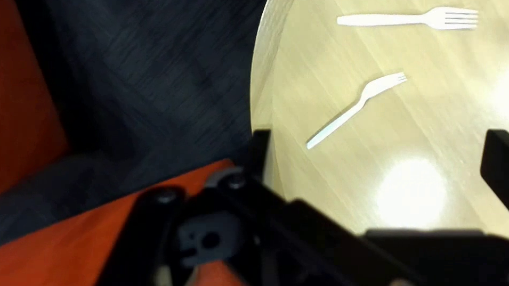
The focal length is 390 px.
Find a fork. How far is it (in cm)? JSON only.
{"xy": [445, 18], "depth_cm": 46.4}
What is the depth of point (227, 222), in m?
0.111
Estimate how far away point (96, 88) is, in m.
1.134
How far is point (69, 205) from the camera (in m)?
1.266
